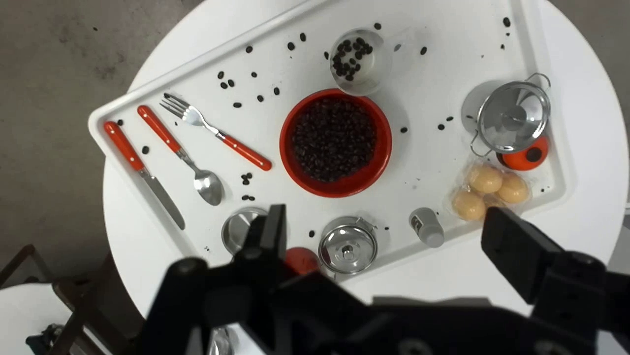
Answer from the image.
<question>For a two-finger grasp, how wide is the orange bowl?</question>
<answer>Close to 15.9 centimetres.</answer>
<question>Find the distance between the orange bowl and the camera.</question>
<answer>It's about 54.3 centimetres away.</answer>
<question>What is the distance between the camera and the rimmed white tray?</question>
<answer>About 58.0 centimetres from the camera.</answer>
